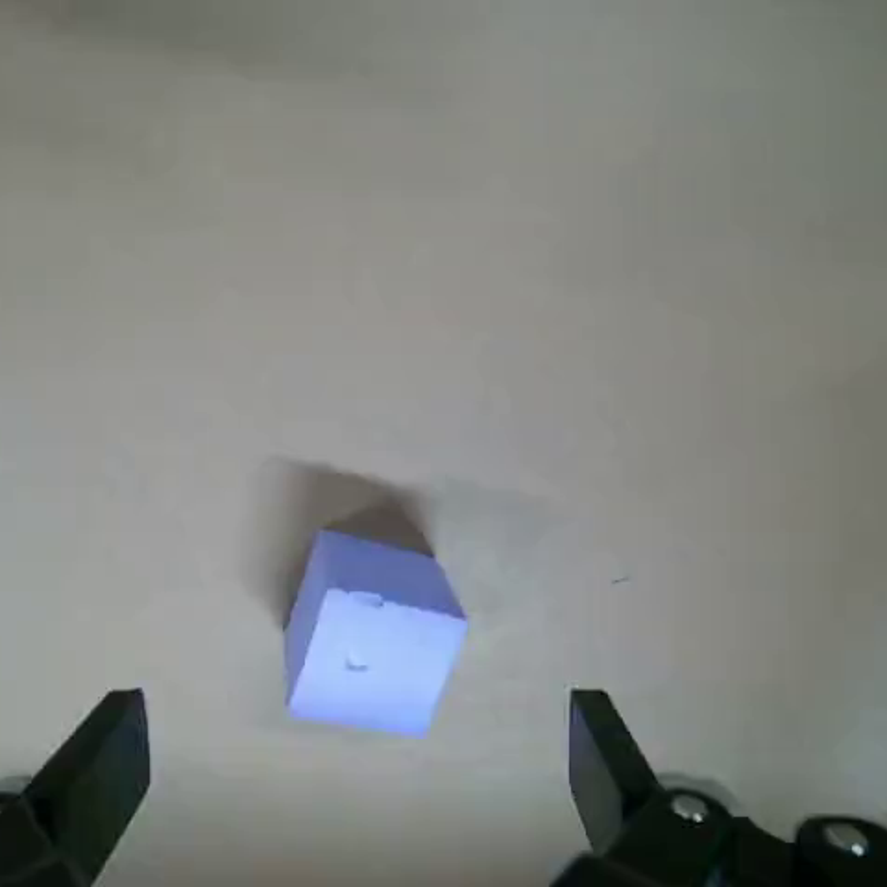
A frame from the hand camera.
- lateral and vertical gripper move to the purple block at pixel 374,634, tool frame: 0.1 inches left, then 1.3 inches down
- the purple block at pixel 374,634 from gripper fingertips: 5.0 inches
